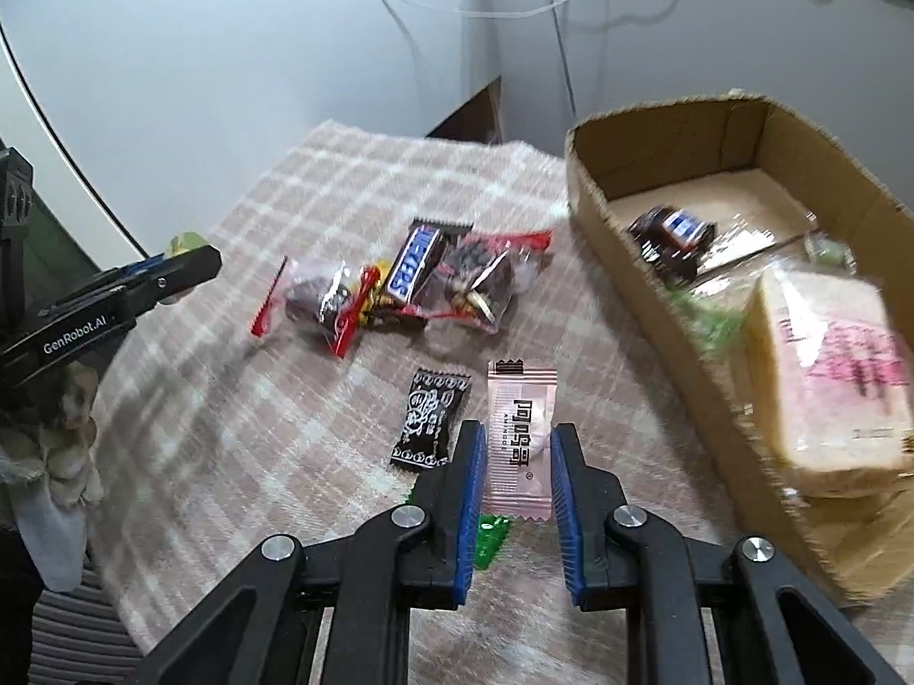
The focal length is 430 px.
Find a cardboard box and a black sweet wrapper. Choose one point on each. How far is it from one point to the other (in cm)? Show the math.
Cardboard box: pixel (654, 299), depth ≈ 16.1 cm
Black sweet wrapper: pixel (430, 418), depth ≈ 19.0 cm
Difference across the image ≈ 10.7 cm
Depth difference = 19.0 - 16.1 = 2.9 cm
Distance = √(difference across the image² + depth difference²) = √(10.7² + 2.9²) = 11.1 cm
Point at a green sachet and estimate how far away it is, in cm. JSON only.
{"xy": [489, 539], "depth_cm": 16.2}
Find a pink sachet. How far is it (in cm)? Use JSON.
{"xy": [520, 436], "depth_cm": 12.3}
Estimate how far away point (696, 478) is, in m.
0.17
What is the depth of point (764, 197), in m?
0.25
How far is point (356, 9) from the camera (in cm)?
37.1
